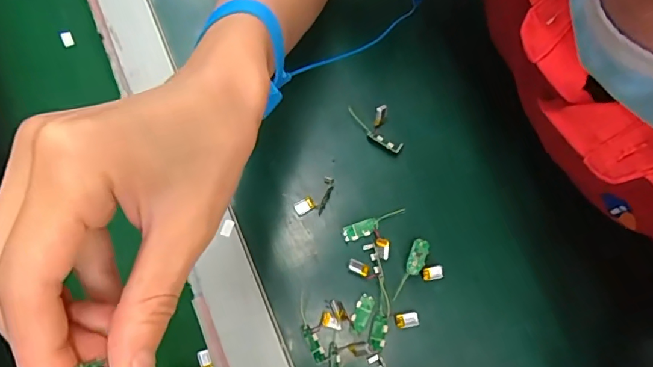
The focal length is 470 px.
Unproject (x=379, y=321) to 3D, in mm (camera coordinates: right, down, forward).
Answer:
(38, 100, 338)

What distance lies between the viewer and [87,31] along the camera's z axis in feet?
1.333

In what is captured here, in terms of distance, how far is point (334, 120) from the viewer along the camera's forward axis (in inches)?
15.17

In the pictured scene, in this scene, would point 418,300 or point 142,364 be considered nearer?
point 142,364

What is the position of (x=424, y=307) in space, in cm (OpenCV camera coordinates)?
(7.2, 9.2, 34.3)

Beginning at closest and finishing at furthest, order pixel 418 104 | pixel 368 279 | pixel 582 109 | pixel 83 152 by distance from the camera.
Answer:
pixel 83 152 → pixel 582 109 → pixel 368 279 → pixel 418 104

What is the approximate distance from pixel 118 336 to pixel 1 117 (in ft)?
1.100

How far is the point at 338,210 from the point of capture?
35.9cm

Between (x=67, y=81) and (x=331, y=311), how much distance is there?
0.959 ft

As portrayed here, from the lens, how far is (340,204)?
360 mm

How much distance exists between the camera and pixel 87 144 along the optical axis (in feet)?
0.453

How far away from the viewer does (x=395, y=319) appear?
0.339 metres

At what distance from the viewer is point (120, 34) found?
385 millimetres

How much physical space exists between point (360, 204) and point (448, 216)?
0.069m

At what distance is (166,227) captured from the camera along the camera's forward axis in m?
0.159

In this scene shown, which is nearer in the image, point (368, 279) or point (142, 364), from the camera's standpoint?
point (142, 364)

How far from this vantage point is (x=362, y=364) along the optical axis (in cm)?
32.9

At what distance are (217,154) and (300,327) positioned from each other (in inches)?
8.04

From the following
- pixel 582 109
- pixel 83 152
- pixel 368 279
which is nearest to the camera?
pixel 83 152

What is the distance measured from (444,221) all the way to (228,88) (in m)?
0.226

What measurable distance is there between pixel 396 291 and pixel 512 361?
95 millimetres

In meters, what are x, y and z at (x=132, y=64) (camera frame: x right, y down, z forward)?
(-0.161, -0.099, 0.386)

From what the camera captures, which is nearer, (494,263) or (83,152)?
(83,152)
